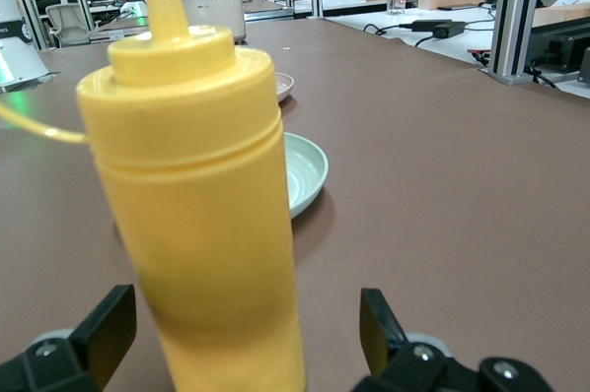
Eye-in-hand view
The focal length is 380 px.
**Question:** Would the mint green plate @ (306, 160) be too far for the gripper if its fingertips can move just 10 centimeters? Reply YES or NO.
**Answer:** YES

**Question:** With the mint green plate @ (306, 160) as the destination, does the yellow squeeze bottle travel closer to the camera or farther from the camera?
**Answer:** farther

**Question:** As seen in the picture, which way should the gripper move horizontally to make room between itself and the yellow squeeze bottle?
**Answer:** right

**Question:** I need the gripper to get away from the yellow squeeze bottle. In the image, should it go down or up?
**Answer:** down

